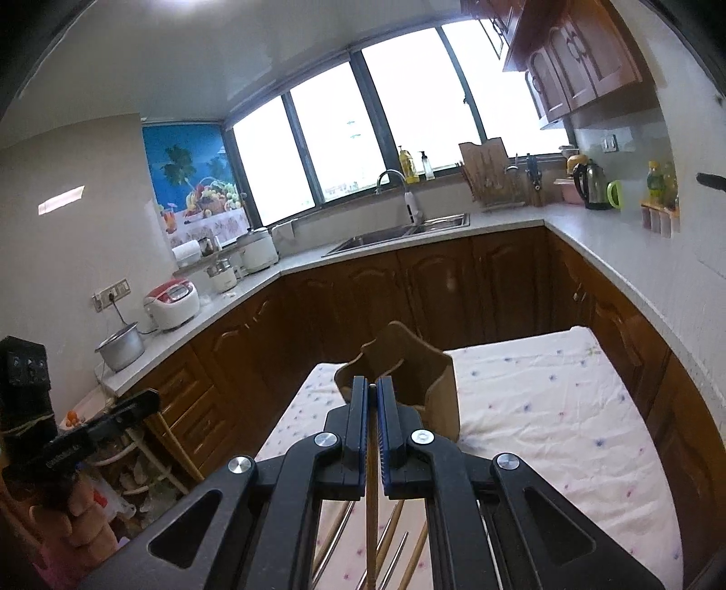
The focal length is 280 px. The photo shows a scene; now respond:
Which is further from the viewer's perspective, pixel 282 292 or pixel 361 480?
pixel 282 292

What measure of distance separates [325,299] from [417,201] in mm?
754

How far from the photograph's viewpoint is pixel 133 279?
1.067 meters

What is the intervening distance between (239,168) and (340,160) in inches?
33.83

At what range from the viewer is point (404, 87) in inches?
51.34

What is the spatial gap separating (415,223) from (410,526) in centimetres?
143.0

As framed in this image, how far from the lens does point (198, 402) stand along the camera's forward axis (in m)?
0.949

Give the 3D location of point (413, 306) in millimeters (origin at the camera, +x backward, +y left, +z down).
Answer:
(-1253, -207, -22)

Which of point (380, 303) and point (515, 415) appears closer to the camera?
point (515, 415)

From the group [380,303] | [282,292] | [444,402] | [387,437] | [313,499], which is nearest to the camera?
[313,499]

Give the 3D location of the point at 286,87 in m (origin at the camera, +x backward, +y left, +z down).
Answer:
(-1.461, 0.579, -1.601)

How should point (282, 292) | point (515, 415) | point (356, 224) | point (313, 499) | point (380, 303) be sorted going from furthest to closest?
point (356, 224), point (282, 292), point (380, 303), point (515, 415), point (313, 499)

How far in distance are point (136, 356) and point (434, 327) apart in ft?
4.311

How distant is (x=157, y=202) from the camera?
1.201m

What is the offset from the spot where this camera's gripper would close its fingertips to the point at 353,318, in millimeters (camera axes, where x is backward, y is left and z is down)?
(-1271, 69, 1)

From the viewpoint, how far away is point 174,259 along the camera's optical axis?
1.314m

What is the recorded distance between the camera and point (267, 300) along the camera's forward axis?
1.391m

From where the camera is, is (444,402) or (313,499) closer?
(313,499)

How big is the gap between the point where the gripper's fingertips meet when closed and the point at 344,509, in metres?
0.255

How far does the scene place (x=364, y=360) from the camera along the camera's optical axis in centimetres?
36.6

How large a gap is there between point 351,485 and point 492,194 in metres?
1.477

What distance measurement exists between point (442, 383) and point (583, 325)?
641 mm

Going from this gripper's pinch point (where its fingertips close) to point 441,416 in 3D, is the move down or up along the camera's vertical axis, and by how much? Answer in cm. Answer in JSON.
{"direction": "down", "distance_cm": 7.8}

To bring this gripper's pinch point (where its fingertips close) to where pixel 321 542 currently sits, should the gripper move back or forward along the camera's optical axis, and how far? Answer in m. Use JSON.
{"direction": "forward", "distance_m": 0.110}

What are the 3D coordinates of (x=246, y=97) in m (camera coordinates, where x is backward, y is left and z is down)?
(-1.501, 0.917, -1.616)

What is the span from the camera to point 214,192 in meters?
1.683

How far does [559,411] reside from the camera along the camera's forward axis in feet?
0.965
